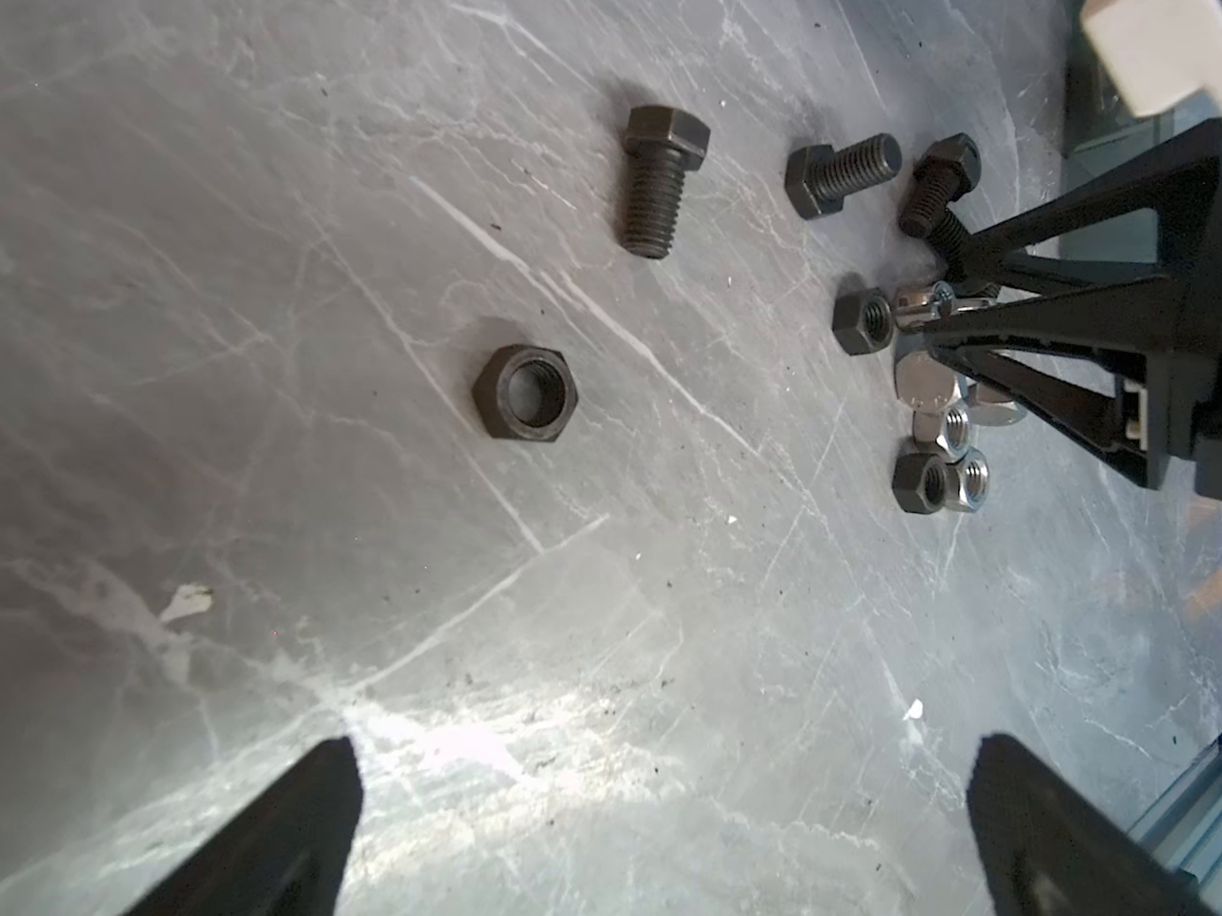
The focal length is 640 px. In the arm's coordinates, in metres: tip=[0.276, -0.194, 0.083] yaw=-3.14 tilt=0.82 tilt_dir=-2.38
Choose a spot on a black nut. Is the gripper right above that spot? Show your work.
Black nut: pixel (522, 393)
Going straight down, the gripper lands at: (474, 658)
Gap right in the image ~ 0.007 m
Gap up in the image ~ 0.058 m
Image right, in the arm's axes = (cos(yaw), sin(yaw)) = (cos(-3.14), sin(-3.14)) = (-1.000, -0.002)
Image up, in the arm's axes = (-sin(yaw), cos(yaw)) = (0.002, -1.000)
Move = gap right * image right + gap up * image up = 0.007 * (-1.000, -0.002) + 0.058 * (0.002, -1.000) = (-0.007, -0.058) m
Target = tip + move = (0.276, -0.194) + (-0.007, -0.058) = (0.269, -0.252) m
Length of the move = sqrt((-0.007)**2 + (-0.058)**2) = 0.058 m
Lined up (within 0.02 m)? 0.058 >= 0.02, so no
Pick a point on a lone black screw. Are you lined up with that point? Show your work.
Lone black screw: pixel (654, 180)
Going straight down, the gripper lands at: (474, 658)
Gap right in the image ~ 0.040 m
Gap up in the image ~ 0.112 m
Image right, in the arm's axes = (cos(yaw), sin(yaw)) = (cos(-3.14), sin(-3.14)) = (-1.000, -0.002)
Image up, in the arm's axes = (-sin(yaw), cos(yaw)) = (0.002, -1.000)
Move = gap right * image right + gap up * image up = 0.040 * (-1.000, -0.002) + 0.112 * (0.002, -1.000) = (-0.040, -0.112) m
Target = tip + move = (0.276, -0.194) + (-0.040, -0.112) = (0.236, -0.306) m
Length of the move = sqrt((-0.040)**2 + (-0.112)**2) = 0.119 m
Lined up (within 0.02 m)? 0.119 >= 0.02, so no
